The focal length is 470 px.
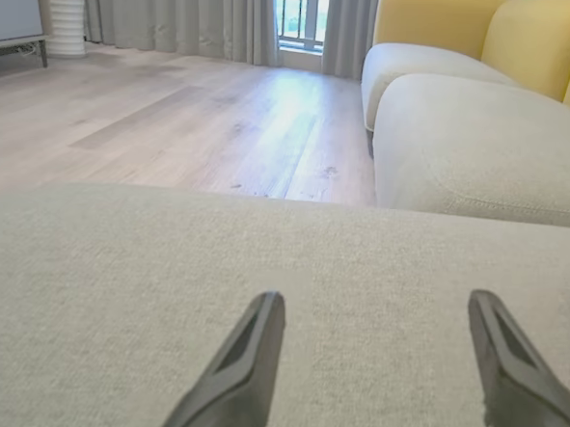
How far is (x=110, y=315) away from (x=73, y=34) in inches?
127.64

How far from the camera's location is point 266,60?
375.5 centimetres

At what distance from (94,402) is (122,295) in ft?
0.267

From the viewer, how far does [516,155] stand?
2.281 ft

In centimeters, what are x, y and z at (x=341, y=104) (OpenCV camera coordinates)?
(32.4, -60.7, 270.5)

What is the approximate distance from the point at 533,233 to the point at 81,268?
1.174 ft

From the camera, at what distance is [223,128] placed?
2041 mm

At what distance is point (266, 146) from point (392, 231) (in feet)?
4.981

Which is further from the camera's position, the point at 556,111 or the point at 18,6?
the point at 18,6

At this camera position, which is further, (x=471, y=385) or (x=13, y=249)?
(x=13, y=249)

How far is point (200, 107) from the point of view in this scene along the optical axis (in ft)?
7.672

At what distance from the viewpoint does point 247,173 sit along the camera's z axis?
159.1 cm

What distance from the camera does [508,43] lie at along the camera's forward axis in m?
2.133

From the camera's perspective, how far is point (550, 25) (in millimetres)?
1691

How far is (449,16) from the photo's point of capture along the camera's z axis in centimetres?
259.1

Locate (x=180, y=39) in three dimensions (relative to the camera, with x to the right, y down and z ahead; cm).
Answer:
(-73.7, -126.6, 378.7)

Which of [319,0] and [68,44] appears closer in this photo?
[68,44]

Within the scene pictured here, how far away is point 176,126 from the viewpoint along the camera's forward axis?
2006 mm

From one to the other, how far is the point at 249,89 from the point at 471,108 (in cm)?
199.4

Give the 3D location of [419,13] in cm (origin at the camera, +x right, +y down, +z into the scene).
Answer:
(74.1, -111.0, 263.9)

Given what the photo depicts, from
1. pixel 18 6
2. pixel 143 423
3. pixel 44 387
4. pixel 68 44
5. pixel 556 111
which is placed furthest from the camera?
pixel 68 44

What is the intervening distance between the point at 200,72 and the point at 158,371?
313.0cm

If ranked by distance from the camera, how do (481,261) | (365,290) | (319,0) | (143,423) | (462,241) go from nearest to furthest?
(143,423) → (365,290) → (481,261) → (462,241) → (319,0)
